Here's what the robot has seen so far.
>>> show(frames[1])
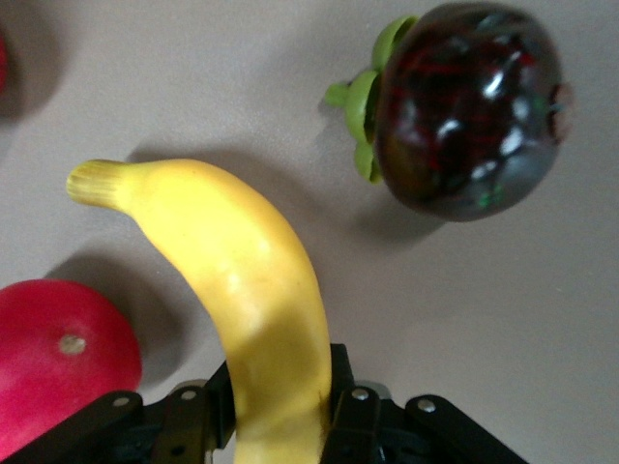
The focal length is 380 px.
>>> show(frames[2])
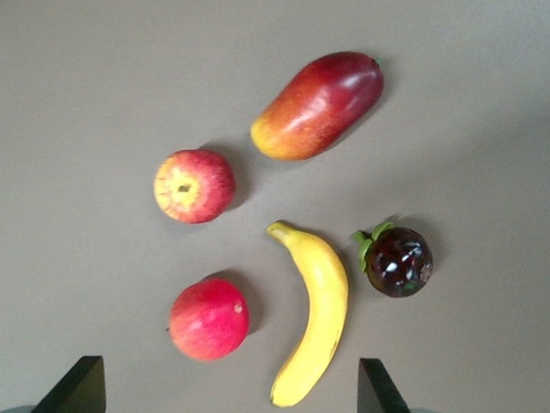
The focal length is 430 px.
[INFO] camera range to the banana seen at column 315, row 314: 0.401 m
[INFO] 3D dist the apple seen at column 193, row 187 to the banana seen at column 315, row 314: 0.162 m
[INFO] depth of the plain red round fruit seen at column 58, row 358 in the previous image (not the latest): 0.129 m
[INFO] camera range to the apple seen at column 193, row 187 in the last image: 0.374 m
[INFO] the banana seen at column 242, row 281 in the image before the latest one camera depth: 0.112 m
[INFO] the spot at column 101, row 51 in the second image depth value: 0.436 m
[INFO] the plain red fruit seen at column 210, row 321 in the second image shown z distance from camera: 0.391 m
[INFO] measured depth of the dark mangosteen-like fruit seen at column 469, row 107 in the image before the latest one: 0.094 m
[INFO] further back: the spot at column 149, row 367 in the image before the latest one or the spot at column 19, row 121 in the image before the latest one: The spot at column 149, row 367 in the image before the latest one
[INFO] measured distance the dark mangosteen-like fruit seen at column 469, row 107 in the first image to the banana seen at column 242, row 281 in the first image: 0.078 m
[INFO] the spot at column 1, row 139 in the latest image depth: 0.478 m
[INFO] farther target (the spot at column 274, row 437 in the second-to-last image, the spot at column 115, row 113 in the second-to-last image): The spot at column 115, row 113 in the second-to-last image
